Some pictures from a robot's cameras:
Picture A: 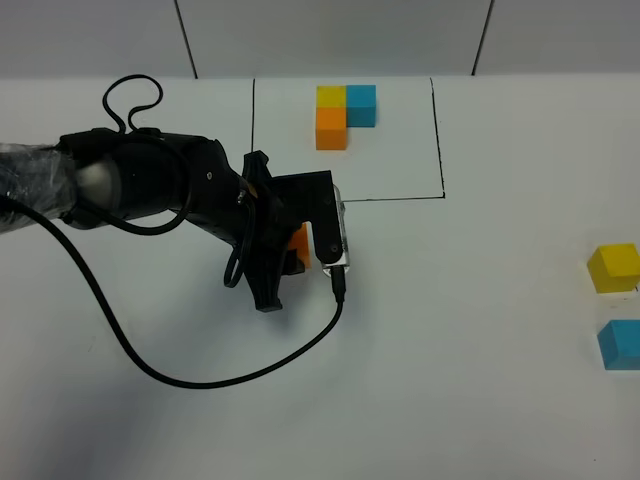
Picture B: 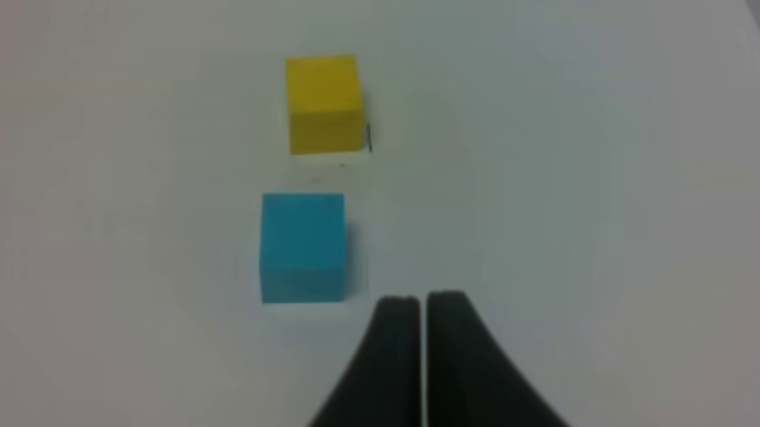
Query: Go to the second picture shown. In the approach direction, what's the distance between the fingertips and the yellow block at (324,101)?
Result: 11.1 inches
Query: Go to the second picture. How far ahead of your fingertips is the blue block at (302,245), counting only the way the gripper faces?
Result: 8.2 inches
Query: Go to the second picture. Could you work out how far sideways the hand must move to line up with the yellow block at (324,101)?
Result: left by 1.4 inches
